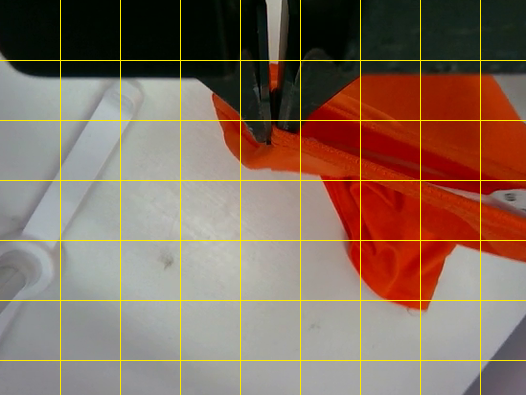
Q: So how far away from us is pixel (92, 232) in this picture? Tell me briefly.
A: The camera is separated from pixel (92, 232) by 36.5 centimetres.
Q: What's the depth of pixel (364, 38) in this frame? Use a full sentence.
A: From the look of it, pixel (364, 38) is 3.1 centimetres from the camera.
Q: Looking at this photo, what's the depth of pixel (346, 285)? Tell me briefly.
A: The range from the camera to pixel (346, 285) is 45.3 centimetres.
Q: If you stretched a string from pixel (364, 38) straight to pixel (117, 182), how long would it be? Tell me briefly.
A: Going straight from pixel (364, 38) to pixel (117, 182) covers 36.0 centimetres.
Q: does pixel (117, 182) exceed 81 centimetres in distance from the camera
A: no
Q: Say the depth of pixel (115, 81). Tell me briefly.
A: Pixel (115, 81) appears at a camera distance of 33.4 centimetres.
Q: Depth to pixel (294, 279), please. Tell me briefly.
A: The picture puts pixel (294, 279) at a depth of 43.3 centimetres.
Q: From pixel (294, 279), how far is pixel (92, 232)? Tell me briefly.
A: The distance from pixel (294, 279) to pixel (92, 232) is 21.9 centimetres.
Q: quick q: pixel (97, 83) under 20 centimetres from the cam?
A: no
